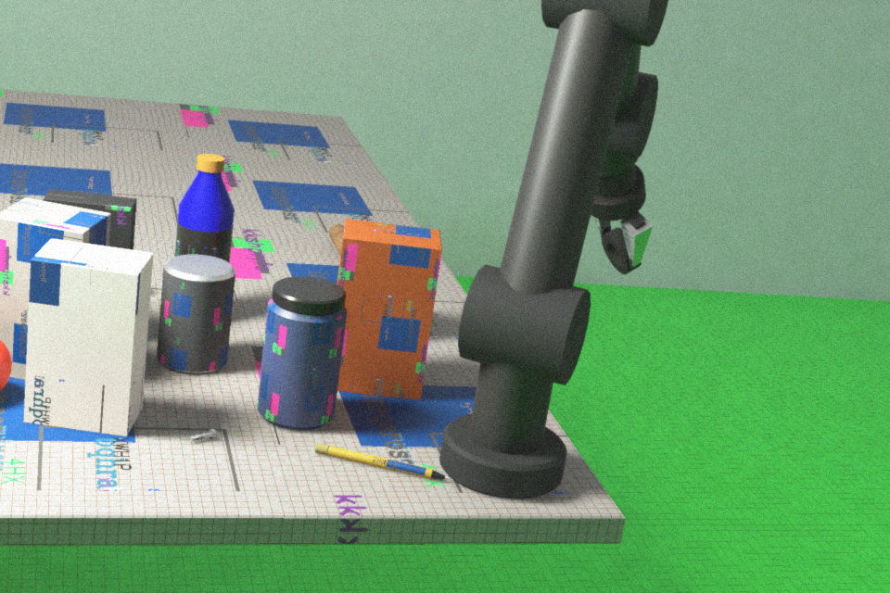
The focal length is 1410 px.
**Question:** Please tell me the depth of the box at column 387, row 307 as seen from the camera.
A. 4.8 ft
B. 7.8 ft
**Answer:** A.

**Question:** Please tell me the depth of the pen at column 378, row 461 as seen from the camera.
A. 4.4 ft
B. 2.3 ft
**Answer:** A.

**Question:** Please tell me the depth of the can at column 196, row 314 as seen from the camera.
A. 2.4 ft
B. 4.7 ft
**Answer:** B.

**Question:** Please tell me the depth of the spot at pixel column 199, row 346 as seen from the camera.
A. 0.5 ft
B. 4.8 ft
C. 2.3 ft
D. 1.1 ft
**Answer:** B.

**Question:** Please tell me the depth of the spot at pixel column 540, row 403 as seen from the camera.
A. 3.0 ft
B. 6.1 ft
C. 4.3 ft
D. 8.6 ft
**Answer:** C.

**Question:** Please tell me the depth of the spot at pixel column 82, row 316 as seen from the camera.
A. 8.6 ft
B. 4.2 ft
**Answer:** B.

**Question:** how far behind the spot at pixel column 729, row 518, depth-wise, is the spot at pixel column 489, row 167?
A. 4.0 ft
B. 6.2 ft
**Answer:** A.

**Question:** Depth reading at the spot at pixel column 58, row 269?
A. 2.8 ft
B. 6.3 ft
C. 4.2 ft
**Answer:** C.

